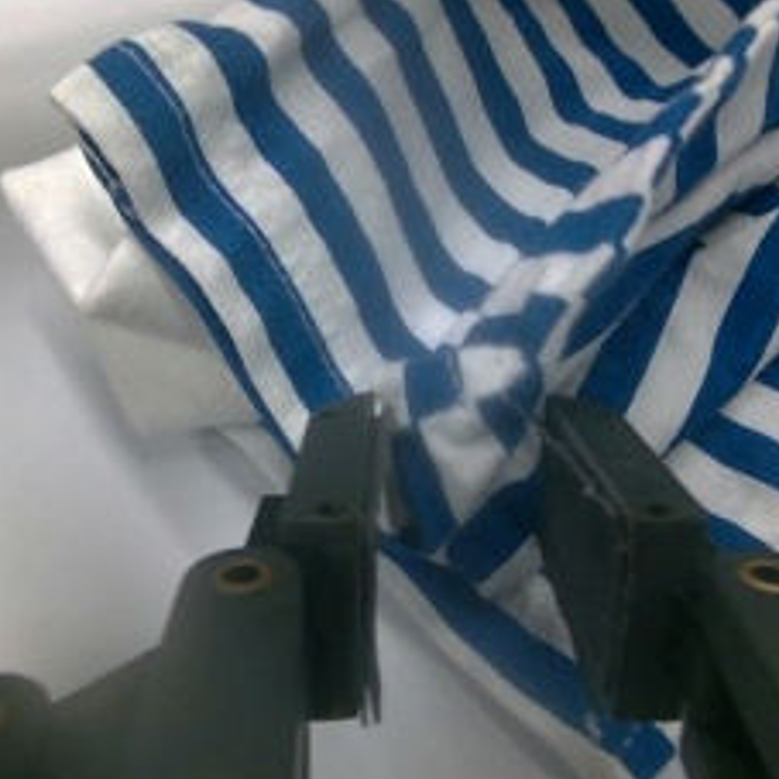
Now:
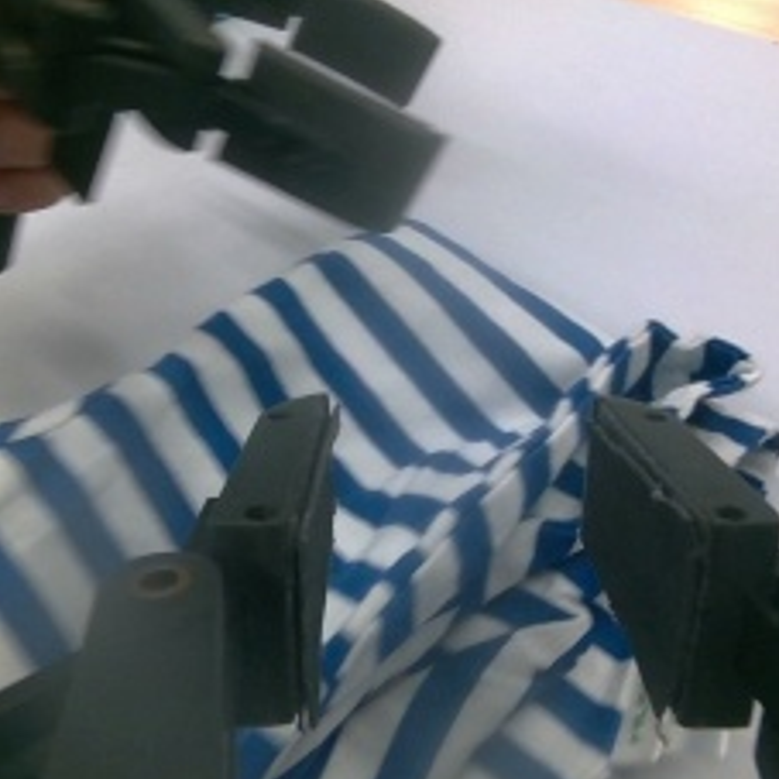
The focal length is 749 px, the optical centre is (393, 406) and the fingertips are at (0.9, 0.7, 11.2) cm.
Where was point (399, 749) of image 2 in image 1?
[752, 282]
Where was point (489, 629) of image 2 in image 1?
out of view
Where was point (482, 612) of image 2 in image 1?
out of view
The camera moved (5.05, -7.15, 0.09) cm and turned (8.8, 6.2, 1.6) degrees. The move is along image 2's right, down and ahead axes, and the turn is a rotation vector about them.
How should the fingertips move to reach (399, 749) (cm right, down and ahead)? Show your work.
Same point in image 1: (752, 282)
Lens distortion: small
Without the rotation = (752, 282) rotated by (-8.8, -6.2, -1.6) degrees = (651, 393)
Parallax in y = 393 - 749 = -356 px
Pixels from centre = 393 - 406 = -13 px
Depth = (focal length * move down - pixels from centre * move ahead) / parallax = (749 * (-7.15) - (-13) * 0.09) / (-356) = (-5355.35 - (-1.17)) / (-356) = -5354.18 / (-356) = 15.0 cm
Right of the camera = (x - centre x) * depth / focal length = (399 - 393) * 15.0 / 749 = 0.1 cm
Down from the camera = (y - centre y) * depth / focal length = (749 - 406) * 15.0 / 749 = 6.9 cm
From the fingertips = (right, down, depth) - fingertips = (0.1, 6.9, 15.0) - (0.9, 0.7, 11.2) = (-0.8, 6.2, 3.8) cm
Between the fingers? no
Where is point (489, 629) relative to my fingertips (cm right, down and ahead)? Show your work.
Same point in image 1: out of view, so can't triangulate
Depth by eye: about 15.9 cm
Right of the camera = (x - centre x) * depth / focal length = (489 - 393) * 15.9 / 749 = 2.0 cm
Down from the camera = (y - centre y) * depth / focal length = (629 - 406) * 15.9 / 749 = 4.7 cm
From the fingertips = (right, down, depth) - fingertips = (2.0, 4.7, 15.9) - (0.9, 0.7, 11.2) = (1.1, 4.0, 4.7) cm
Between the fingers? no
